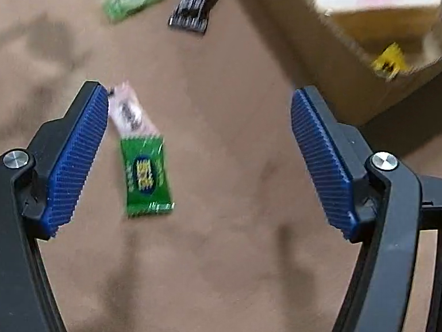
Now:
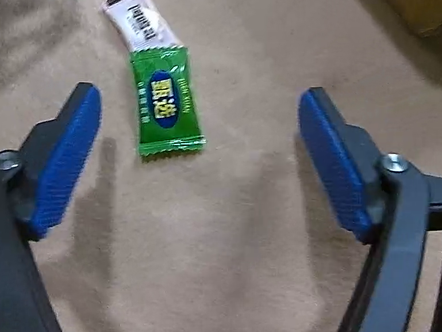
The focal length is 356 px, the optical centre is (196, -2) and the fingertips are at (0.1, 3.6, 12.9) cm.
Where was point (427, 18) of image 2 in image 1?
[355, 116]
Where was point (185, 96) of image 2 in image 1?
[160, 173]
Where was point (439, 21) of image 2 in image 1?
[363, 119]
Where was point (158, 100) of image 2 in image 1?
[141, 175]
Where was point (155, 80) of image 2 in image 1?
[138, 160]
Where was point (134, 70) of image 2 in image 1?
[123, 152]
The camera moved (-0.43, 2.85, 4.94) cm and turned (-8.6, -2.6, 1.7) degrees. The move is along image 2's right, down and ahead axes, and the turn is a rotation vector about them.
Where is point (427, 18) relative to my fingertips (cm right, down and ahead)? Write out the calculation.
Same point in image 1: (355, 116)
Lens distortion: too large to triangulate
Depth by eye ≈ 13.5 cm
Right of the camera ≈ 10.4 cm
Down from the camera ≈ 0.9 cm
Offset = (right, down, depth) − fingertips = (10.4, 0.9, 13.5) − (0.1, 3.6, 12.9) = (10.3, -2.7, 0.6) cm
Would closing now pinch that exact spot? no
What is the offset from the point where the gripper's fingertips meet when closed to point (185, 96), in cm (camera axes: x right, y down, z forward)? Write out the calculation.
Same point in image 1: (160, 173)
Lens distortion: too large to triangulate
Depth by eye ≈ 13.6 cm
Right of the camera = (x − centre x) × depth / focal length = (185 − 196) × 13.6 / 356 = -0.4 cm
Down from the camera = (y − centre y) × depth / focal length = (96 − (-2)) × 13.6 / 356 = 3.7 cm
Offset = (right, down, depth) − fingertips = (-0.4, 3.7, 13.6) − (0.1, 3.6, 12.9) = (-0.5, 0.1, 0.7) cm
Would closing now pinch that exact spot? maybe
